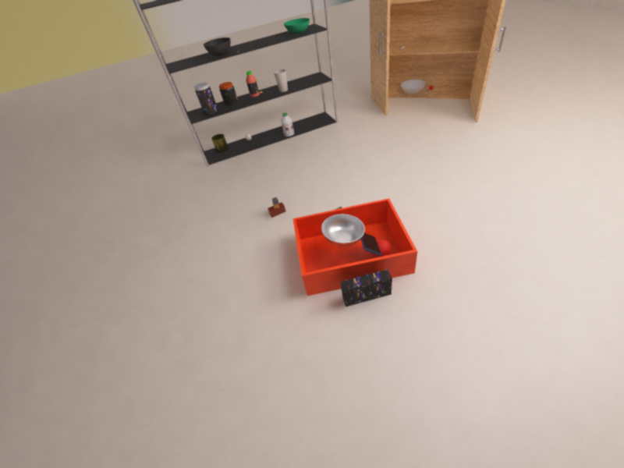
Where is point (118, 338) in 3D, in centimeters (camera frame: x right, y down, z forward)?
(-69.9, 37.8, 114.2)

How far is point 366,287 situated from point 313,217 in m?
0.38

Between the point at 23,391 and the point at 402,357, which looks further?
the point at 23,391

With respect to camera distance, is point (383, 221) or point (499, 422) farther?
point (383, 221)

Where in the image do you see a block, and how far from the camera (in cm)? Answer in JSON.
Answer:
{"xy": [277, 210], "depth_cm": 148.2}

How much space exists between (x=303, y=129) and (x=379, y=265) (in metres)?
1.29

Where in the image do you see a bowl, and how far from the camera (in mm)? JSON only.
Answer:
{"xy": [342, 230], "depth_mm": 1234}

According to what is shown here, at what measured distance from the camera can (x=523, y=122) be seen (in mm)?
1753

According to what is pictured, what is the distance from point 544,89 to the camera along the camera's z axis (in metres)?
1.98

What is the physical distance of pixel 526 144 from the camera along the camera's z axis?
1.60 metres

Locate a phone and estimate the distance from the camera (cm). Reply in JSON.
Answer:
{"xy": [370, 244], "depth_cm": 114.6}

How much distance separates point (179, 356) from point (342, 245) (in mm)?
668

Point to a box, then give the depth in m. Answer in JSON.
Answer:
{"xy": [366, 288], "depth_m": 1.046}

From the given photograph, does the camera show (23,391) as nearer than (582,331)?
No

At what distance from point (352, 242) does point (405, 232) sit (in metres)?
0.20

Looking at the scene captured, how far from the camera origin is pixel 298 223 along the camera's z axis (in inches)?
50.90

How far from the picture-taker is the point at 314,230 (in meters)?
1.33

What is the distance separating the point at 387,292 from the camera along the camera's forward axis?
1.09 meters

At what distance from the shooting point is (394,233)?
1.28 meters

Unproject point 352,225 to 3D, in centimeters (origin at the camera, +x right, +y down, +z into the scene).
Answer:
(15.6, -3.5, 123.0)

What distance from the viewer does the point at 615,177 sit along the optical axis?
53.04 inches
